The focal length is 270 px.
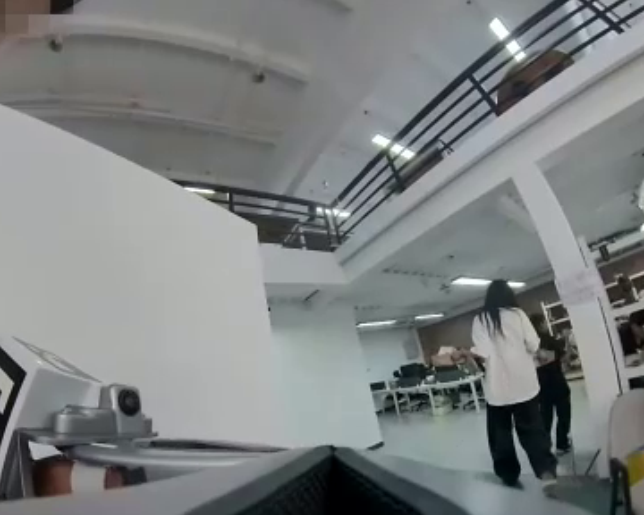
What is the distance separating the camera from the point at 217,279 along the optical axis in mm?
1130

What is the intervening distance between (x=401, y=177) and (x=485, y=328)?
2.091 metres

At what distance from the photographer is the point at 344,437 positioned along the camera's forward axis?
3.648m

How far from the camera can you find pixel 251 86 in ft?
14.239

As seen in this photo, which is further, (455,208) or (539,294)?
(539,294)

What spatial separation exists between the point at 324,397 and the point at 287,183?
4.241 metres

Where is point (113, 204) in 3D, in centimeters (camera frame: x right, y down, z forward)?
(-87.1, -25.8, 102.0)

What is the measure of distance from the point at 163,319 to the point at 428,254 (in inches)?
134.61

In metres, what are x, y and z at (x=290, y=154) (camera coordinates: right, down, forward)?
(-0.614, -2.022, 5.341)

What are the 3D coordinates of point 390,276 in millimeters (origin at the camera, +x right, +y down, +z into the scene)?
(1050, 268, 4059)

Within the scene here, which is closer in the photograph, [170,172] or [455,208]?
[455,208]

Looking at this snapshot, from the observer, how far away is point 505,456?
55.19 inches

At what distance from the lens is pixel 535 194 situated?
5.649ft

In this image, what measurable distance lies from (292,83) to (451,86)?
2.827m

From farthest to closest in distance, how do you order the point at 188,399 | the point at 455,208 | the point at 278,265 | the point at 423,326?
the point at 423,326 → the point at 278,265 → the point at 455,208 → the point at 188,399

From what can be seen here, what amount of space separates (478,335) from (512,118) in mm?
1715

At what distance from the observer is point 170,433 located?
71.1 cm

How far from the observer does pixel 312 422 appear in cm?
356.0

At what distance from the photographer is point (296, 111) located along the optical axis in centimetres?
478.6

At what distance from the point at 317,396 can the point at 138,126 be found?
567.5 centimetres

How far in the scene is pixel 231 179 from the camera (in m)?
6.114

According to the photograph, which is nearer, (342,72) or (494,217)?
(494,217)

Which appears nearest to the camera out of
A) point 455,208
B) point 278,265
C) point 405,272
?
point 455,208
